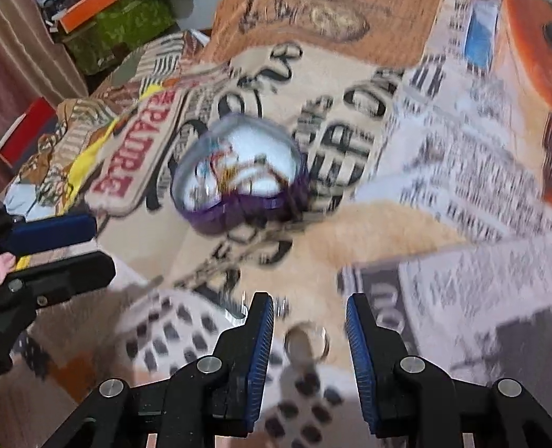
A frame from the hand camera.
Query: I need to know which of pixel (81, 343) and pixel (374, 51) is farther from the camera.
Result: Pixel (374, 51).
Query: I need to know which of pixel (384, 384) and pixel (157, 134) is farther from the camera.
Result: Pixel (157, 134).
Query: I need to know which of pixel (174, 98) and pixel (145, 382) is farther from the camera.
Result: Pixel (174, 98).
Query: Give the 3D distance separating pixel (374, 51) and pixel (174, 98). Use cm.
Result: 25.6 centimetres.
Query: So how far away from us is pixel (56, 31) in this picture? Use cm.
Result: 111.6 centimetres.
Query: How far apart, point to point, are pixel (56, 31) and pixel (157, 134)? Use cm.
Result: 152.9 centimetres.
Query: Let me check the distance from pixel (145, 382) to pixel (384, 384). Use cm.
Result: 13.0 centimetres.
